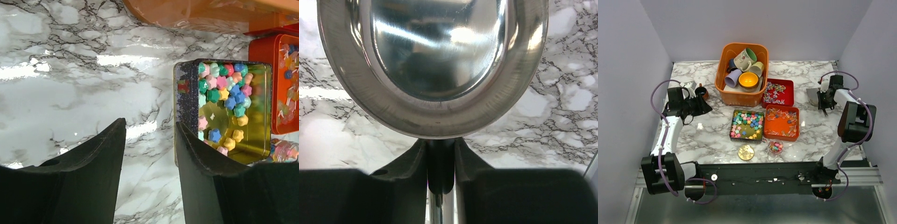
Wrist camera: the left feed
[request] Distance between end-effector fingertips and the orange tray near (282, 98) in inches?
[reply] 17.1 in
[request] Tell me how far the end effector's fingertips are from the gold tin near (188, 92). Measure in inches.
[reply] 5.9 in
